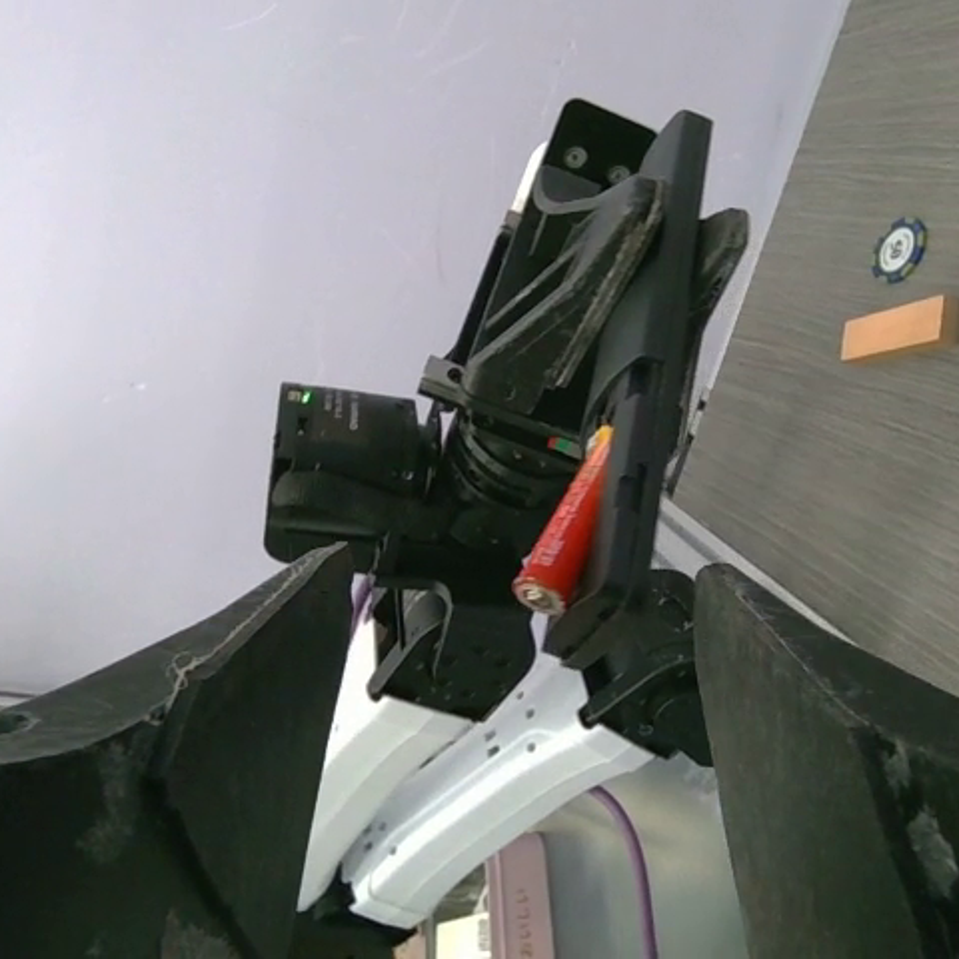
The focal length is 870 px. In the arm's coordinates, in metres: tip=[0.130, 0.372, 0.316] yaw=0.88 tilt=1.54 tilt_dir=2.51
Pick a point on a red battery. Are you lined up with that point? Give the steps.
Red battery: pixel (552, 570)
Going straight down, the gripper lands at: (609, 599)
Gap right in the picture ≈ -0.006 m
Gap up in the picture ≈ 0.007 m
Picture right, in the arm's axes = (cos(yaw), sin(yaw)) = (cos(0.88), sin(0.88)) = (0.637, 0.771)
Picture up, in the arm's axes = (-sin(yaw), cos(yaw)) = (-0.771, 0.637)
Move = gap right × picture right + gap up × picture up = -0.006 × (0.637, 0.771) + 0.007 × (-0.771, 0.637) = (-0.009, 0.000) m
Target = tip + move = (0.130, 0.372) + (-0.009, 0.000) = (0.121, 0.372) m
Distance to move = √((-0.009)² + 0.000²) = 0.009 m
Lined up (within 0.02 m)? 0.009 < 0.02, so yes
